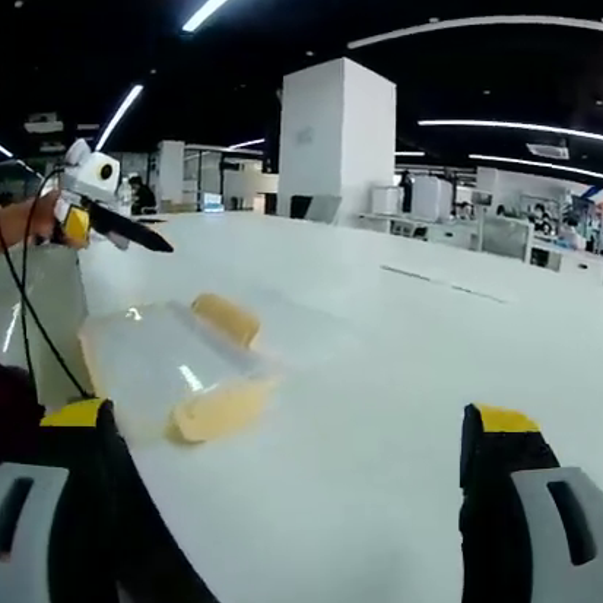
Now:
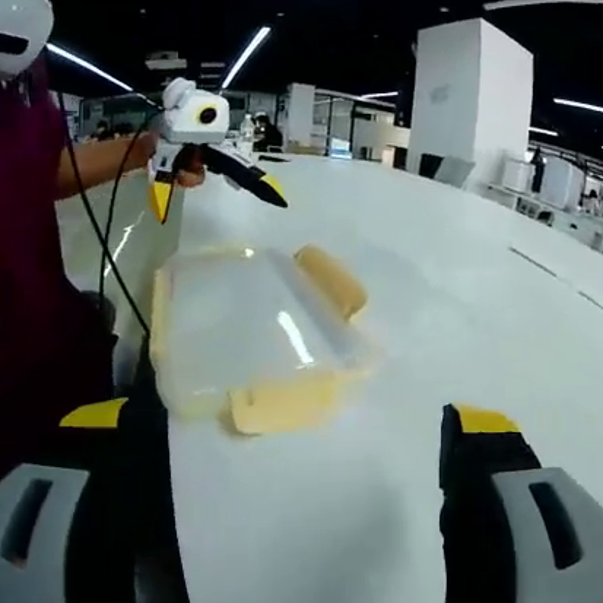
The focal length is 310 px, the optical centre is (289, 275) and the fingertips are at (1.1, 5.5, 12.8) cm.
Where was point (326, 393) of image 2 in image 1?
[249, 403]
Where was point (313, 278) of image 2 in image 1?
[211, 319]
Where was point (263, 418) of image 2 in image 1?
[204, 428]
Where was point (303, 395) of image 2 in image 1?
[233, 405]
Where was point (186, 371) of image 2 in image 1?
[127, 403]
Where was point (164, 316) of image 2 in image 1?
[95, 366]
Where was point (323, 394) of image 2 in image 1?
[247, 404]
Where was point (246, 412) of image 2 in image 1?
[189, 424]
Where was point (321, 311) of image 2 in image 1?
[224, 343]
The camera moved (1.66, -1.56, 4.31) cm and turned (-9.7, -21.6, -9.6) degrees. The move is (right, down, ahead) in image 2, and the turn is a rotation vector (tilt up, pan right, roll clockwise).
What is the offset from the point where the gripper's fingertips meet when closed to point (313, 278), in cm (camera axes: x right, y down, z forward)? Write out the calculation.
Match in image 1: (211, 319)
Lens distortion: too large to triangulate
Depth by eye ≈ 27.6 cm
Right of the camera = (x − centre x) × depth / focal length = (313 − 289) × 27.6 / 310 = 2.1 cm
Down from the camera = (y − centre y) × depth / focal length = (278 − 275) × 27.6 / 310 = 0.3 cm
From the fingertips = (right, down, depth) − fingertips = (2.1, 0.3, 27.6) − (1.1, 5.5, 12.8) = (1.0, -5.2, 14.8) cm
Is that point where the fingertips would close? no
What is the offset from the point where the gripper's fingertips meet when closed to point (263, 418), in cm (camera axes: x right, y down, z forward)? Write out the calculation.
Match in image 1: (204, 428)
Lens distortion: too large to triangulate
Depth by eye ≈ 14.8 cm
Right of the camera ≈ -1.3 cm
Down from the camera ≈ 7.4 cm
From the fingertips = (right, down, depth) − fingertips = (-1.3, 7.4, 14.8) − (1.1, 5.5, 12.8) = (-2.4, 1.9, 2.0) cm
Is that point where the fingertips would close? no
